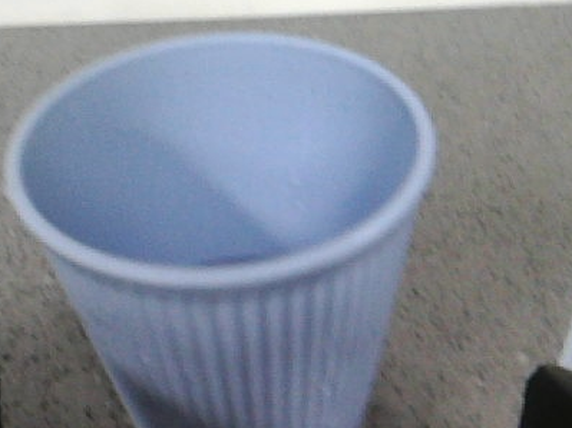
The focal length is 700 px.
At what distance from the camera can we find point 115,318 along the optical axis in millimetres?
122

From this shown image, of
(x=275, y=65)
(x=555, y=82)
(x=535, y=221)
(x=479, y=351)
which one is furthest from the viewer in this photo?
(x=555, y=82)

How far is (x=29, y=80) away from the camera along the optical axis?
1.230ft

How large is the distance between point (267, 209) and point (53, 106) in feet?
0.208

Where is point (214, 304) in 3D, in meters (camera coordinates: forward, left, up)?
(0.111, 0.011, -0.014)

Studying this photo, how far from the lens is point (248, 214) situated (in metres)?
0.191

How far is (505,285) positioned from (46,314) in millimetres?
163

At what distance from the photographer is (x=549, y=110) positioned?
34.2 centimetres

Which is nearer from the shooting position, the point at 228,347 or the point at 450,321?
the point at 228,347

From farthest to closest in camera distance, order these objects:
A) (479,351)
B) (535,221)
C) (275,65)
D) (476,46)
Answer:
(476,46) > (535,221) > (479,351) > (275,65)

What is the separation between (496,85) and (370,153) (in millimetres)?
225

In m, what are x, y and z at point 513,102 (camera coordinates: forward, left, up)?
(0.348, -0.111, 0.054)

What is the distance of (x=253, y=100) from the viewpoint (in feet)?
0.572

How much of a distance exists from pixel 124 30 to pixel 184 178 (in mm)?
262

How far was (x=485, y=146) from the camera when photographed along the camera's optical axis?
320 millimetres

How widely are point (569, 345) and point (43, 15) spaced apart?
351 mm

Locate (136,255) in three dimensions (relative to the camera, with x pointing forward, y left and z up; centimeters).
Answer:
(17.8, 3.8, -1.1)

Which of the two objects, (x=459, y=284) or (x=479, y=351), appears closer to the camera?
(x=479, y=351)

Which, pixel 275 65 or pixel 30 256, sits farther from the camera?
pixel 30 256

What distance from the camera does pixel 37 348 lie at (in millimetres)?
234

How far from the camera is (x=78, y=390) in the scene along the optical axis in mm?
221

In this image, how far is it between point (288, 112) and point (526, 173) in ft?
0.546

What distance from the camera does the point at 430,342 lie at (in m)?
0.232
